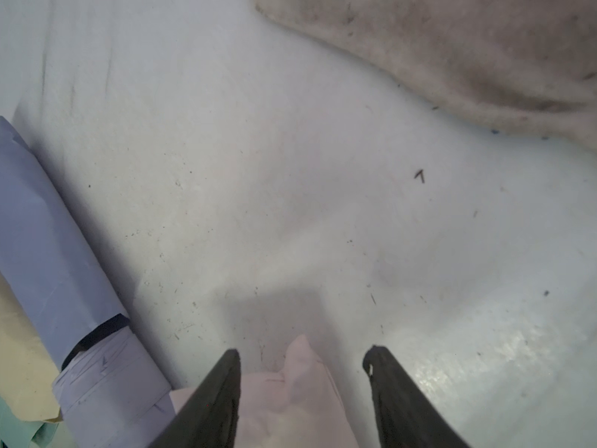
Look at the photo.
in the picture how much farther away the point at (227, 276) is than the point at (337, 19)
(A) 10.6 centimeters
(B) 4.8 centimeters
(C) 7.1 centimeters
(B)
Can you tell how far the point at (241, 27) is from the camera?
(A) 6.5 centimeters
(B) 12.8 centimeters
(B)
Is the distance from the camera to the point at (157, 179) smaller than the distance from the camera to the point at (344, 200)?
(A) No
(B) Yes
(A)
From where this photo was taken, how far away is the point at (344, 260)?
(A) 6.7 centimeters
(B) 12.5 centimeters
(B)
Please determine how far apart the point at (344, 200) and the point at (337, 19) are.
(A) 3.7 centimeters
(B) 7.2 centimeters
(B)
